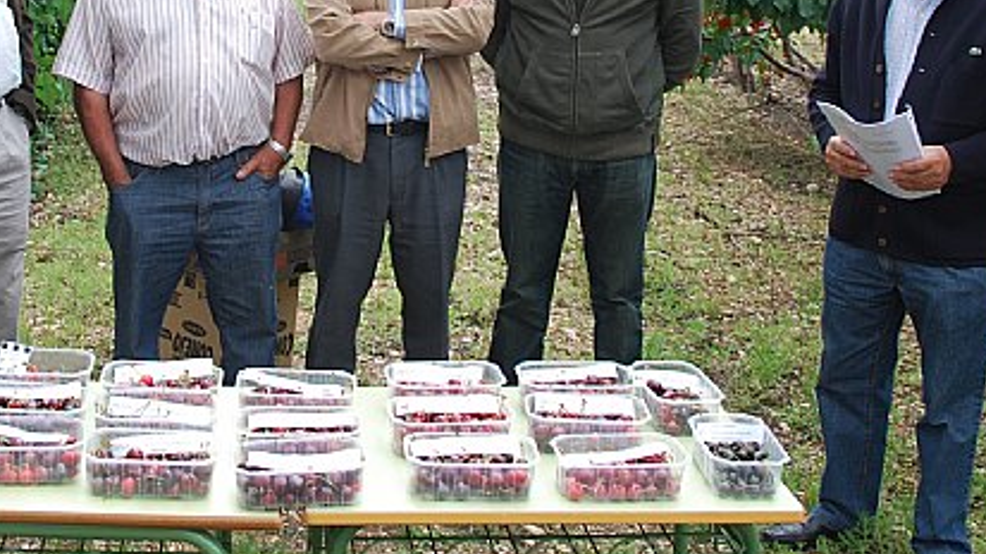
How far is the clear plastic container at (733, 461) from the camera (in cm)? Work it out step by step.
Endpoints: (694, 456), (788, 456)
True size ≈ 18.1 cm
Apparent size = 788 - 694 = 94 px
Focal length ≈ 1560 px
Depth = focal length · true size / apparent size = 1560 · 18.1 / 94 = 300.4 cm
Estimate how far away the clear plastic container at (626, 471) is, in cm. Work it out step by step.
Endpoints: (556, 467), (684, 467)
True size ≈ 23.9 cm
Apparent size = 684 - 556 = 128 px
Depth = focal length · true size / apparent size = 1560 · 23.9 / 128 = 291.3 cm
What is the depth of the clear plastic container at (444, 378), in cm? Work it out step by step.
Endpoints: (385, 379), (503, 376)
True size ≈ 25.5 cm
Apparent size = √((503 - 385)² + (379 - 376)²) = 118 px
Depth = focal length · true size / apparent size = 1560 · 25.5 / 118 = 337.1 cm
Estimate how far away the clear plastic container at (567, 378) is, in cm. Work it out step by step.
Endpoints: (516, 378), (630, 376)
True size ≈ 24.9 cm
Apparent size = √((630 - 516)² + (378 - 376)²) = 114 px
Depth = focal length · true size / apparent size = 1560 · 24.9 / 114 = 340.7 cm
